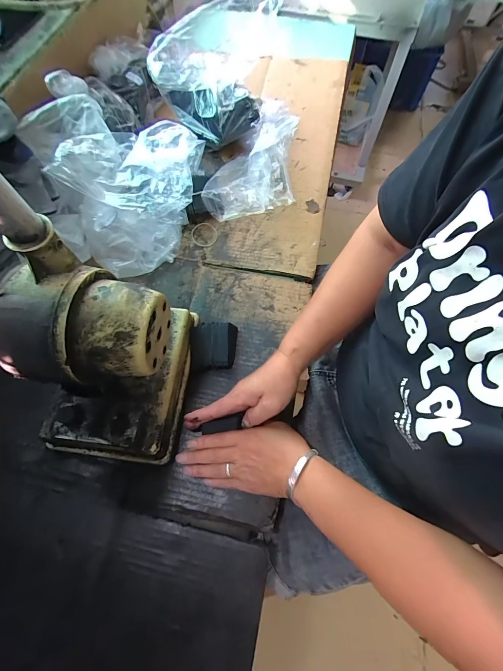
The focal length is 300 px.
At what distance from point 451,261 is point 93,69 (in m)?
0.78

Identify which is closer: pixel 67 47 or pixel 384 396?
pixel 384 396

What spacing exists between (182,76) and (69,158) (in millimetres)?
249

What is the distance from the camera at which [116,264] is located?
0.49 m

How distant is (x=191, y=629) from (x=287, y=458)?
0.719ft

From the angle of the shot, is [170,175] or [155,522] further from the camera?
[170,175]

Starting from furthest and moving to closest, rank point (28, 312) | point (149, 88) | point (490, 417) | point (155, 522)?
point (149, 88), point (155, 522), point (28, 312), point (490, 417)

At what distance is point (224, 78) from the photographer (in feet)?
1.78

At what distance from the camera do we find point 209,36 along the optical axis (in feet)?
2.23

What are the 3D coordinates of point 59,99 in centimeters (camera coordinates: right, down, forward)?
(-30.4, -37.6, 47.5)

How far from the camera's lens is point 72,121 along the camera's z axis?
0.50 metres

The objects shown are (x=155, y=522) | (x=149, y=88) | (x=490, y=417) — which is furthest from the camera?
(x=149, y=88)

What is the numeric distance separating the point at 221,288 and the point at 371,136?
136.6cm

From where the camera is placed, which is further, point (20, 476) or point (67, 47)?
point (67, 47)

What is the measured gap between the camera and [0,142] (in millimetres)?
400

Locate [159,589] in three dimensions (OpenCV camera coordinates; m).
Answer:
(-0.108, 0.300, 0.363)

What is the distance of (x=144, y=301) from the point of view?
0.986 feet

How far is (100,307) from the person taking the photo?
0.29 meters

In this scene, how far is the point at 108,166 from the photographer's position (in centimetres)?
48.1

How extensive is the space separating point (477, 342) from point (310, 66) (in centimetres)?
90.1

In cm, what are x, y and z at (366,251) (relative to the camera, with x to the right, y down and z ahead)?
(14.0, -10.1, 36.3)

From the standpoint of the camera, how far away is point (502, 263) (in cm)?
19.3

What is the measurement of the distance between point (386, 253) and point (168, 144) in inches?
13.90
